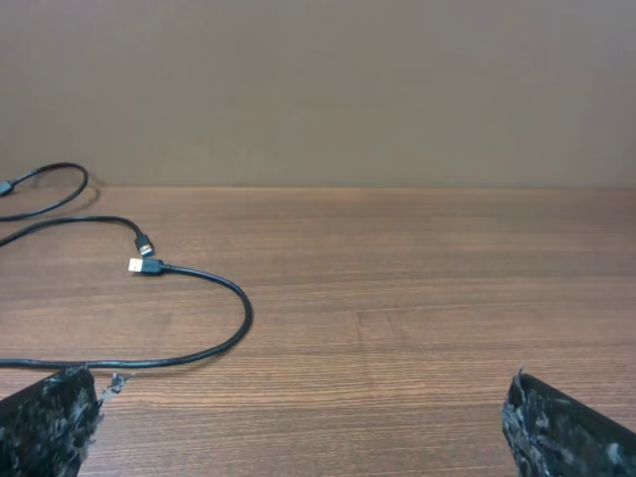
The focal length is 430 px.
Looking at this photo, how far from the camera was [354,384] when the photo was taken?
314 millimetres

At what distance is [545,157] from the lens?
63.6 centimetres

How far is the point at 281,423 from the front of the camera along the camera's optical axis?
28.3cm

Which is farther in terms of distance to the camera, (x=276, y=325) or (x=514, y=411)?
(x=276, y=325)

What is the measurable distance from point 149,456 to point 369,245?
308 millimetres

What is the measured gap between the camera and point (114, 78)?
53.5 cm

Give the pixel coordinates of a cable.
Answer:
(248, 318)

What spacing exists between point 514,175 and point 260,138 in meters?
0.380

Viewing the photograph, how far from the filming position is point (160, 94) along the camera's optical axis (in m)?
0.550

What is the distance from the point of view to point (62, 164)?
1.920ft

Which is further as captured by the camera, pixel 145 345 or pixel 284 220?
pixel 284 220

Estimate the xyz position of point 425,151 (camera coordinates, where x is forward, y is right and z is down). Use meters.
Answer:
(0.618, 0.154, -0.124)

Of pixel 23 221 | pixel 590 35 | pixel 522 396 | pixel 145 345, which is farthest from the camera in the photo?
pixel 590 35

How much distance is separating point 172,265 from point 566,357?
0.365 metres

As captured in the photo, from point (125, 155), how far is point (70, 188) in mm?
88

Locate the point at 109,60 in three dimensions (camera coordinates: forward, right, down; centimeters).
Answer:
(52.3, -25.9, -22.1)

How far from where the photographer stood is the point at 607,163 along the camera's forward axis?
0.649 metres

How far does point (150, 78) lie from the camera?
539mm
